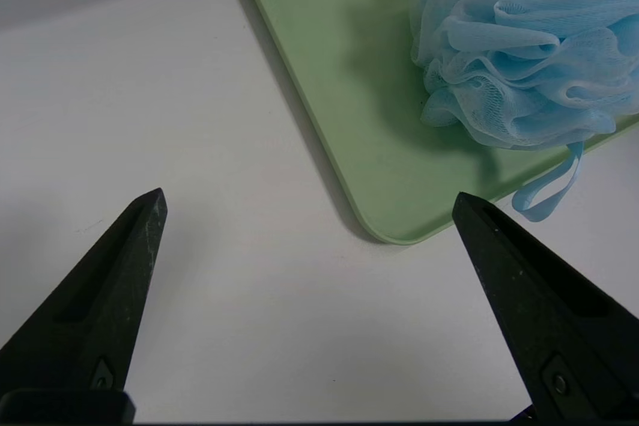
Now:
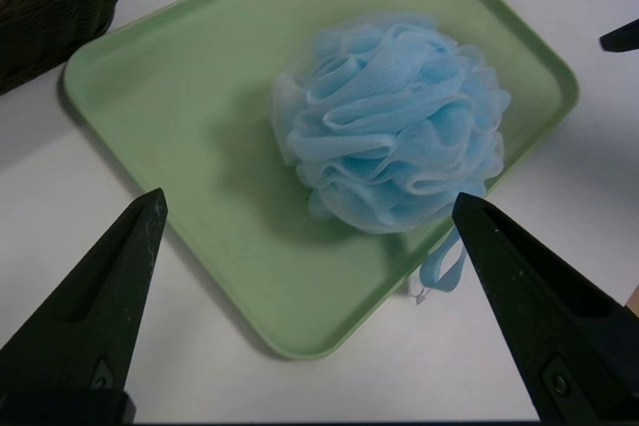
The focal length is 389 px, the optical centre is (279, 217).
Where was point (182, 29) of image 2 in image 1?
out of view
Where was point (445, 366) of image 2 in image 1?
hidden
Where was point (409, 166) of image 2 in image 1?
[563, 74]
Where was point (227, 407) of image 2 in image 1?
[311, 264]
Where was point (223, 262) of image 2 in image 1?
[335, 137]
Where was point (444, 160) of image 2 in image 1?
[611, 69]
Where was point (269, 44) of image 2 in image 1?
out of view
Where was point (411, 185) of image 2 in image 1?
[564, 91]
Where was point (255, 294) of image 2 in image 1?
[357, 175]
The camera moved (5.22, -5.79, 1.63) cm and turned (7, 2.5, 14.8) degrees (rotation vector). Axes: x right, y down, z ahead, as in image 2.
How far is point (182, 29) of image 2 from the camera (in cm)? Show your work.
Match in image 1: out of view, so can't triangulate
Depth by eye ≈ 30.6 cm
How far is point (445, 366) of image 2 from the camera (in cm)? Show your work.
Match in image 1: hidden, so can't triangulate
Depth by eye ≈ 26.3 cm
